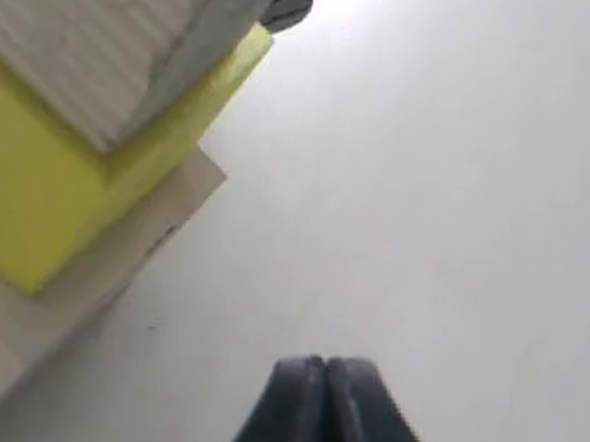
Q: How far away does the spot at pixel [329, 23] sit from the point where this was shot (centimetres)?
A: 41.7 cm
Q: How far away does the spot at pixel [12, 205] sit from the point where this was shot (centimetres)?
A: 18.1 cm
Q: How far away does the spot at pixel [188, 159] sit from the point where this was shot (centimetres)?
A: 24.0 cm
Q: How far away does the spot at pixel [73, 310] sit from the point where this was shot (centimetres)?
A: 21.1 cm
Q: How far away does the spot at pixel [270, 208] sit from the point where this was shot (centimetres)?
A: 35.1 cm
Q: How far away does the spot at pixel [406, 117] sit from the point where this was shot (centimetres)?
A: 41.5 cm
